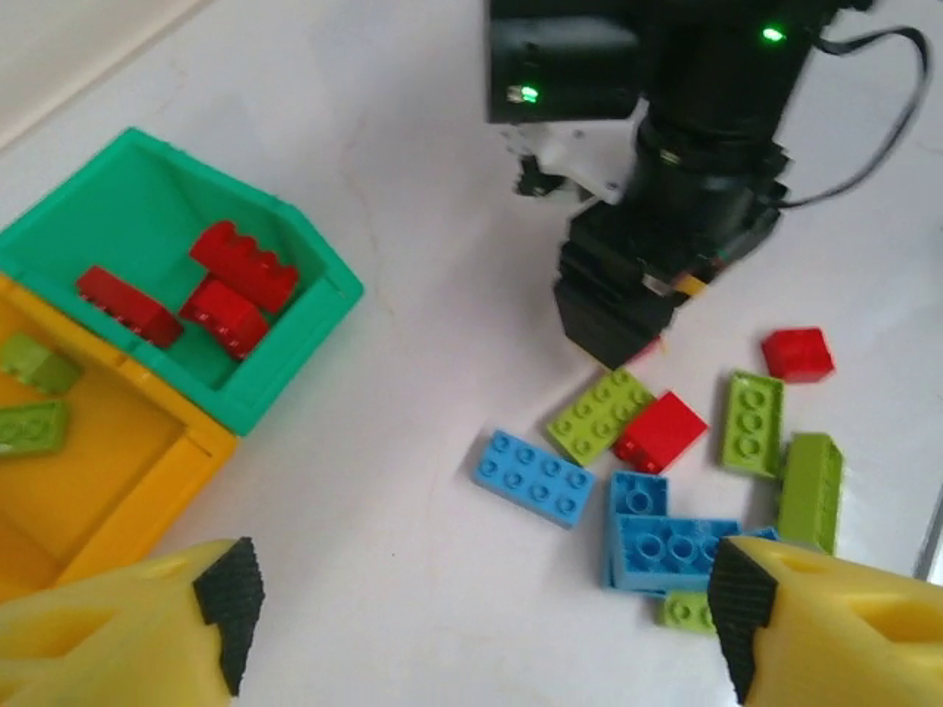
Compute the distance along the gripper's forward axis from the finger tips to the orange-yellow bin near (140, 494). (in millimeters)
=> Roughly 169 mm.
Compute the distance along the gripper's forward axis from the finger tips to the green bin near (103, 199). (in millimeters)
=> Roughly 303 mm.
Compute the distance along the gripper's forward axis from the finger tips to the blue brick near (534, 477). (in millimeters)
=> Roughly 196 mm.
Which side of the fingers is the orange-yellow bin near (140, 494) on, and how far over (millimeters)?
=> Left 177 mm.
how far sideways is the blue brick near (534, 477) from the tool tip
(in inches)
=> Right 1.3 in.
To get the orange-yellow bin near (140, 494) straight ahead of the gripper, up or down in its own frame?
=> Down.
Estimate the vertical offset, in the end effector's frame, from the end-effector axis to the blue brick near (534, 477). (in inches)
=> Down 5.3 in.
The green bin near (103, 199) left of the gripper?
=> Yes.
